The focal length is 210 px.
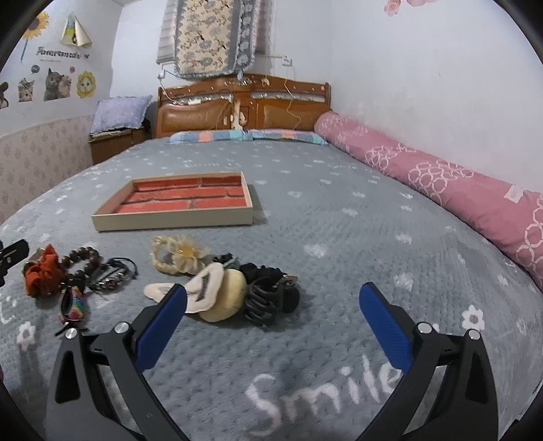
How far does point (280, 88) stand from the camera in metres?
1.797

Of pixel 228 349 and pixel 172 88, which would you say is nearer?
pixel 228 349

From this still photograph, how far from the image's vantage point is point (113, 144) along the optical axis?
149.3 cm

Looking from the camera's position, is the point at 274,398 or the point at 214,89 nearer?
the point at 274,398

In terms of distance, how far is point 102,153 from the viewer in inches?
59.55

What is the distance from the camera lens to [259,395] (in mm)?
123

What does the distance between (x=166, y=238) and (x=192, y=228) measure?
80 millimetres

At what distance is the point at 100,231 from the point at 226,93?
1957 mm

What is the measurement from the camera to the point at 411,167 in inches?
26.32

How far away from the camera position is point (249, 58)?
150.1cm

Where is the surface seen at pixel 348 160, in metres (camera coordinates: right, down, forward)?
(0.408, -0.332, 1.030)

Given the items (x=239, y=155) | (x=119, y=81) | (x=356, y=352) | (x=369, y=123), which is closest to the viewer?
(x=356, y=352)

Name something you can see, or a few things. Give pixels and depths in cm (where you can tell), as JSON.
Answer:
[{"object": "pink bolster", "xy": [441, 180], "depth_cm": 51.2}, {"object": "cream hair tie", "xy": [178, 256]}, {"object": "orange scrunchie", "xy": [42, 273]}, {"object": "brown bead bracelet", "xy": [83, 260]}, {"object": "cream plush clip", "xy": [212, 292], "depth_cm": 17.6}, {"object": "beige tray", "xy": [176, 222], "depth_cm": 34.8}]

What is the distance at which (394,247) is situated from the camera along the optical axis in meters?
0.313

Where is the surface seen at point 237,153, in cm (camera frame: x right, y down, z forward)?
(-18.2, -36.9, 105.8)

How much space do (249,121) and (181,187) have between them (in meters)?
1.560

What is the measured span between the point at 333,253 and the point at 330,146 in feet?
4.664

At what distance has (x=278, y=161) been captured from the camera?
873mm
